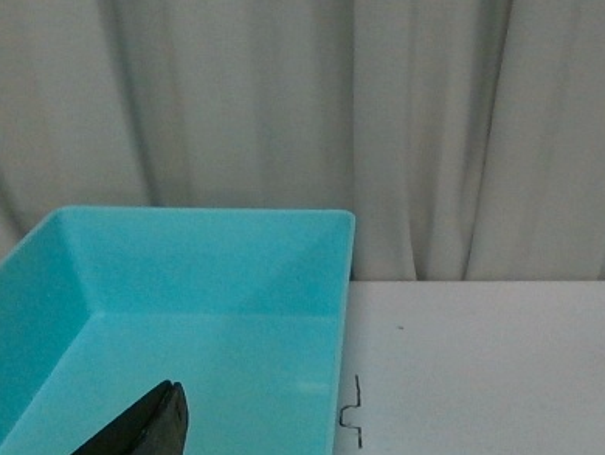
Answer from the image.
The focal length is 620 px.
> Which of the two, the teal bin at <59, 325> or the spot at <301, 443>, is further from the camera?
The teal bin at <59, 325>.
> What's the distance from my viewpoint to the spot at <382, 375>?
Approx. 48.1 cm.
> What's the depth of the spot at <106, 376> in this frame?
Approx. 49.1 cm.
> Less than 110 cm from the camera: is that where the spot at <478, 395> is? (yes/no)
Yes.
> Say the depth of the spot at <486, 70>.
Approx. 48.1 cm.
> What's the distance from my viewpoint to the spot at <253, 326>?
Approx. 53.5 cm.
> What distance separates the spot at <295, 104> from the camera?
Approx. 49.9 cm.
